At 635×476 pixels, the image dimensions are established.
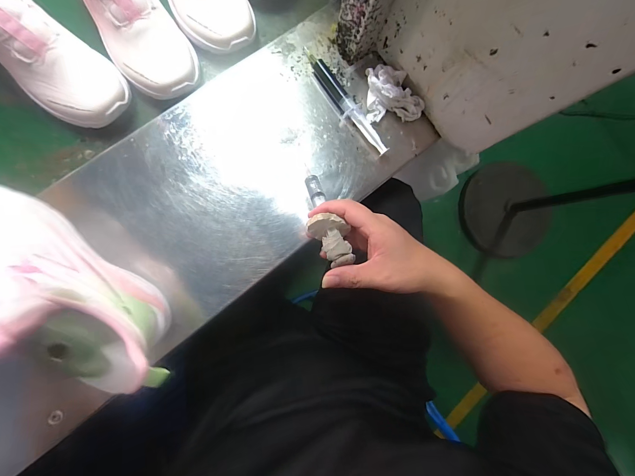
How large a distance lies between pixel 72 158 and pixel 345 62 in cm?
37.3

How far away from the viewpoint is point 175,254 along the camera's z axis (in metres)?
0.330

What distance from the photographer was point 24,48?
0.934 feet

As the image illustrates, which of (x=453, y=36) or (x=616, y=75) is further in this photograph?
(x=453, y=36)

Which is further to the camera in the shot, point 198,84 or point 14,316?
point 198,84

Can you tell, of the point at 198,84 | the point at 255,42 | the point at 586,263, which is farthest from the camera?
the point at 586,263

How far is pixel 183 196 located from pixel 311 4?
331mm

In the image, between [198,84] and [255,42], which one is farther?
[255,42]

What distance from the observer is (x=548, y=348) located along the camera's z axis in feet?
0.930

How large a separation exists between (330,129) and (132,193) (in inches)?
10.10

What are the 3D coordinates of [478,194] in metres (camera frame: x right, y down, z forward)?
(0.605, -0.165, 1.028)

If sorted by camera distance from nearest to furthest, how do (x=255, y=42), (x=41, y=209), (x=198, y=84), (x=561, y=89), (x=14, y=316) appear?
(x=14, y=316) → (x=561, y=89) → (x=41, y=209) → (x=198, y=84) → (x=255, y=42)

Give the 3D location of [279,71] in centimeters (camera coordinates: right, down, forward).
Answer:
(-5.0, -21.6, 35.5)

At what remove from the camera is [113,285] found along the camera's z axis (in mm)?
259

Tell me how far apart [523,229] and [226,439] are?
1.360 m

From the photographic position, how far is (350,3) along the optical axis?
0.299 m

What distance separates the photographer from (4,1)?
265mm

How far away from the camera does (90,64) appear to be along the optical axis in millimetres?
314

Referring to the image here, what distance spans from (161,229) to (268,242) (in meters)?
0.127

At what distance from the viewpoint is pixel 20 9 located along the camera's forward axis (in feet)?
0.897

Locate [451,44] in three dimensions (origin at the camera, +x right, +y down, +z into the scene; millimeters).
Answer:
(138, -198, 281)

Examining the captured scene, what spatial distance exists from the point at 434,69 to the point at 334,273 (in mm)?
264

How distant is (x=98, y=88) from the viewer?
0.319 meters
